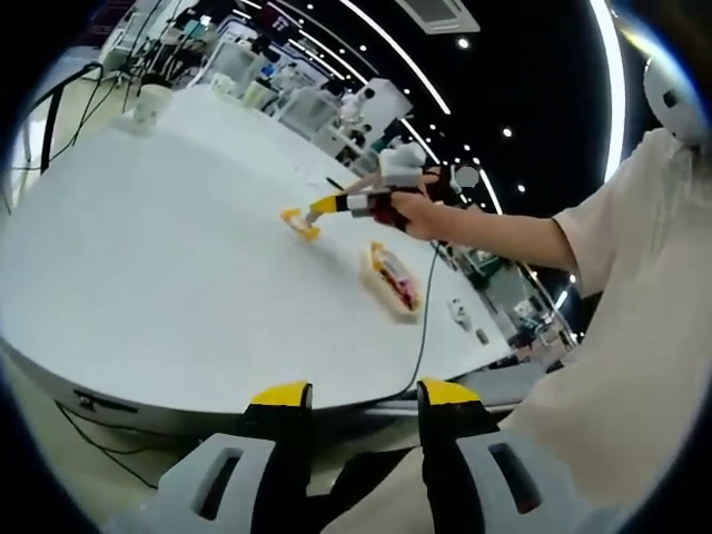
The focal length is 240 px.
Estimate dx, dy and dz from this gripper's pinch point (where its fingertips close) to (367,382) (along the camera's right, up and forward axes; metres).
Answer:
(0.012, -0.100, 0.175)

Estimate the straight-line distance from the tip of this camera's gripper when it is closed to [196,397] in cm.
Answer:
13.9

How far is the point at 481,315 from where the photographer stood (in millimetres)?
1362

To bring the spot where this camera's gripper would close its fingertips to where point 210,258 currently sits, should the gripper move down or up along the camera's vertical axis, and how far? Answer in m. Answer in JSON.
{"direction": "up", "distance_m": 0.067}

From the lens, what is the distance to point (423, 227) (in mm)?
374

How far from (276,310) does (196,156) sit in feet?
1.10

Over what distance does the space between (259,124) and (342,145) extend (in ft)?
7.66

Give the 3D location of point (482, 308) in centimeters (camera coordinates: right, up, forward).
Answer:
(91.0, -27.1, 158.9)

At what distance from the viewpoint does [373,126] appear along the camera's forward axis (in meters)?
4.65

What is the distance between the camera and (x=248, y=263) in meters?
0.28

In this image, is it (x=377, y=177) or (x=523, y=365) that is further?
(x=523, y=365)

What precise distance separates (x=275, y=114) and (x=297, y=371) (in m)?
2.13

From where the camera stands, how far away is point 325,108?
1746 millimetres

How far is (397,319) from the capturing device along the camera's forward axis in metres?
0.48

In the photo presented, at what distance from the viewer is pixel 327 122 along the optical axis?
6.139 feet

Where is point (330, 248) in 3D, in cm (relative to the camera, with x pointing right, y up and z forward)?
(-6.0, 4.8, 47.5)

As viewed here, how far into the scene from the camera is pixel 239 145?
1.566ft

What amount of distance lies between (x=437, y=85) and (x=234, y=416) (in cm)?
488.7

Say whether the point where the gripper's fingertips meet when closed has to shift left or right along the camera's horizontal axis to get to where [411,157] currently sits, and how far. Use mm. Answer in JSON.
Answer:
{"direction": "right", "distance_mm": 83}

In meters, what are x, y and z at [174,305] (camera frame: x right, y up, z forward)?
(-0.175, -0.031, 0.169)

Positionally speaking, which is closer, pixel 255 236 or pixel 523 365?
pixel 255 236

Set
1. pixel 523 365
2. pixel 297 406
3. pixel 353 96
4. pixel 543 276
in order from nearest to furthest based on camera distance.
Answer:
1. pixel 297 406
2. pixel 523 365
3. pixel 353 96
4. pixel 543 276

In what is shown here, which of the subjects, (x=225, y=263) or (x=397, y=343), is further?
(x=397, y=343)

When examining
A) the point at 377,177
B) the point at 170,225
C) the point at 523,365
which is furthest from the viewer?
the point at 523,365

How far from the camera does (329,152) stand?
9.149 ft

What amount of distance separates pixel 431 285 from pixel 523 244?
0.56 m

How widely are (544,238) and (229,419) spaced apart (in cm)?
48.1
